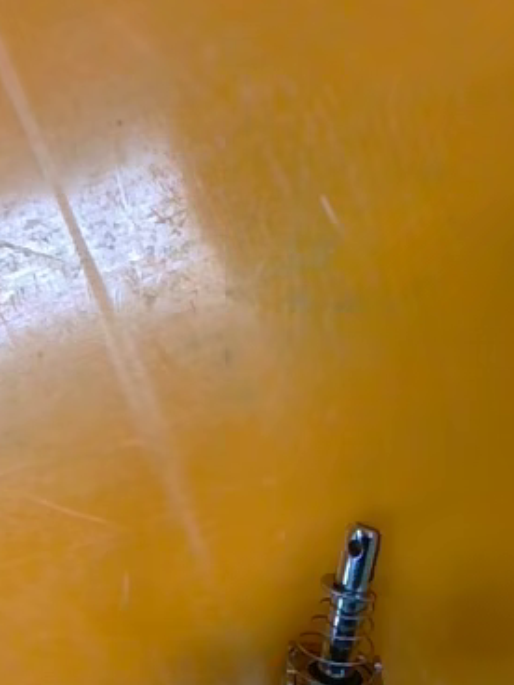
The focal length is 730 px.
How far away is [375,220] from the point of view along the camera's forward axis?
4.27 inches

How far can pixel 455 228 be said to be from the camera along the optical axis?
0.107 metres

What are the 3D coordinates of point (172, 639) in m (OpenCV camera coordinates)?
(-0.014, 0.049, 0.117)

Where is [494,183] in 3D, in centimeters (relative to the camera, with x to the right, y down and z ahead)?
(3.4, -2.3, 10.6)

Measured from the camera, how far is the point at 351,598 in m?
0.110

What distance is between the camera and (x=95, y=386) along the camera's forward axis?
114mm

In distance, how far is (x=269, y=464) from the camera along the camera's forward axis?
0.370 ft

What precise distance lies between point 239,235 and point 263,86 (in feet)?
0.069

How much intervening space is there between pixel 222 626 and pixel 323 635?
0.016m

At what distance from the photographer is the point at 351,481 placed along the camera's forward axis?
4.41 inches

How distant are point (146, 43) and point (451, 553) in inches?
3.49

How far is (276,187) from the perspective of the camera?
10.9 cm

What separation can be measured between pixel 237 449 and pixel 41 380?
3.2 centimetres

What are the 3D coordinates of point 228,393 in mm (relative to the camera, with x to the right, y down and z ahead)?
(-4, 8, 112)

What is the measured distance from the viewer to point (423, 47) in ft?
0.347

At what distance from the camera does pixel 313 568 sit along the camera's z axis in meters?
0.114
